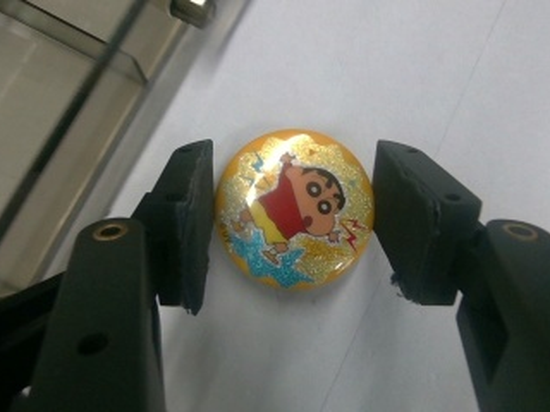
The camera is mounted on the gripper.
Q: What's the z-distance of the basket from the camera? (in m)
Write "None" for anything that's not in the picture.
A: None
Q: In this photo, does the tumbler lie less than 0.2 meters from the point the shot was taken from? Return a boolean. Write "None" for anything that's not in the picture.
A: None
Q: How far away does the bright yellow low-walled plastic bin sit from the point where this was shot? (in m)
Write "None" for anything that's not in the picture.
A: None
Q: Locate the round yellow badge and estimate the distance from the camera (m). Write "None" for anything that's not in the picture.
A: (294, 208), 0.092 meters
